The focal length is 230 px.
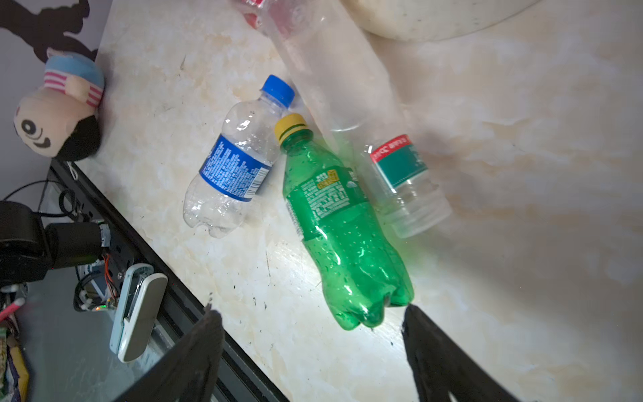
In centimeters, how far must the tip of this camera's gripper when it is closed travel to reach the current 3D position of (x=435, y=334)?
4.5

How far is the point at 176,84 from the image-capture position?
0.337 m

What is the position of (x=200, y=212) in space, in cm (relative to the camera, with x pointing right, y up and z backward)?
(-10.6, -1.6, -21.2)

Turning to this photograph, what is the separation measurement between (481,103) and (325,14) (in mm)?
135

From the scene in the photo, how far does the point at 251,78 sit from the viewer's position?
0.901 ft

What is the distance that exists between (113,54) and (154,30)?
13.0 cm

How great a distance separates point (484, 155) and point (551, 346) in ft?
0.405

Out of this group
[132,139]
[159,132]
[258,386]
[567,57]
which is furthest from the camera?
[132,139]

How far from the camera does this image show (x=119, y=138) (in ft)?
1.301

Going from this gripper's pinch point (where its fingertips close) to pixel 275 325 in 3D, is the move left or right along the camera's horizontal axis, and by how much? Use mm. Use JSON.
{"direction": "left", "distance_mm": 40}

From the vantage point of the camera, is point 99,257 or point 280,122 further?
point 99,257

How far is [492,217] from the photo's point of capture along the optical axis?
0.163 metres

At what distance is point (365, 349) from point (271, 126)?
205 millimetres

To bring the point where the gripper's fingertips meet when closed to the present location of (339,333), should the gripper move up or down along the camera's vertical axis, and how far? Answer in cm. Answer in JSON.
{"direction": "down", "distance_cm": 6.8}

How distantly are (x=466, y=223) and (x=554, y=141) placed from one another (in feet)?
0.242

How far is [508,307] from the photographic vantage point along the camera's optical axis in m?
0.155

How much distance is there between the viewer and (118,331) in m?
0.290

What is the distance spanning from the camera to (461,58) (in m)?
0.178

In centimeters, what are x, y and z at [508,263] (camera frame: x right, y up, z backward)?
(13.6, -4.6, -15.7)

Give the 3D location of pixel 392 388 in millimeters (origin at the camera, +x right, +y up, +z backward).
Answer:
(64, -147, -182)

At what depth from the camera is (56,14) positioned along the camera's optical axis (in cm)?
44.2

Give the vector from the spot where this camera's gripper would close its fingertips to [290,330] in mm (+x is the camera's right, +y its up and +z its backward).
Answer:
(-24, -77, -130)

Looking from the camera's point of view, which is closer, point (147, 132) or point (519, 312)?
point (519, 312)

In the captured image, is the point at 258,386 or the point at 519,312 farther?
the point at 258,386

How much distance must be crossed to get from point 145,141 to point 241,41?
0.719ft

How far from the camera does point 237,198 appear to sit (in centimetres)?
22.0

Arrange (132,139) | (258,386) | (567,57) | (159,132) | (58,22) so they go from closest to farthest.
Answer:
(567,57) < (258,386) < (159,132) < (132,139) < (58,22)
